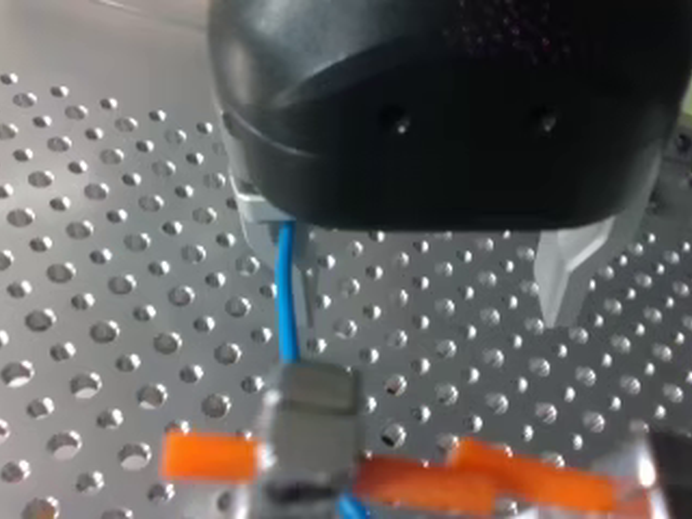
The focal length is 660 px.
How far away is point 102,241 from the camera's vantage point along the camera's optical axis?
0.800 feet

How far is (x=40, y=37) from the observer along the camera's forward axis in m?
0.302

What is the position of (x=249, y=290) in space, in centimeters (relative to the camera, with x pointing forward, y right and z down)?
(24.6, -3.6, 1.2)

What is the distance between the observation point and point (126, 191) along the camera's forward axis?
261mm

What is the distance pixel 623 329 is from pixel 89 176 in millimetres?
229

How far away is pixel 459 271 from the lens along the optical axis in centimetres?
27.7

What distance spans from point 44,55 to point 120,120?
1.92 inches

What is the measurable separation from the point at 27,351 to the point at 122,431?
41mm

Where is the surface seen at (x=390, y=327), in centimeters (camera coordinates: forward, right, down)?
(25.1, 1.7, 2.6)

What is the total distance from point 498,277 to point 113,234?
6.12 inches

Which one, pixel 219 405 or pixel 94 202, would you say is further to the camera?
pixel 94 202

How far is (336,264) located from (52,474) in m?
0.123

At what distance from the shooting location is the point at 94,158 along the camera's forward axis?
267 mm

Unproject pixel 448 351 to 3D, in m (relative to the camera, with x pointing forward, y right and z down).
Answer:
(0.249, 0.039, 0.035)

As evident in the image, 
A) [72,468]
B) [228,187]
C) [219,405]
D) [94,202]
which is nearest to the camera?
[72,468]

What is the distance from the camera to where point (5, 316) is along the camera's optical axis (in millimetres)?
217

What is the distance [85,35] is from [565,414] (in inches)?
10.48

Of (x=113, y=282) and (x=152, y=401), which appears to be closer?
(x=152, y=401)

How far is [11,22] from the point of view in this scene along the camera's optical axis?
0.304 meters

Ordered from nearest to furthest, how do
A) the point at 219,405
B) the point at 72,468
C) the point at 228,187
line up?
1. the point at 72,468
2. the point at 219,405
3. the point at 228,187

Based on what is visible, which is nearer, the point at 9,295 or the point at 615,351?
the point at 9,295

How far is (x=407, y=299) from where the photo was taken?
0.856ft

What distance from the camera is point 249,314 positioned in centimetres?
23.9
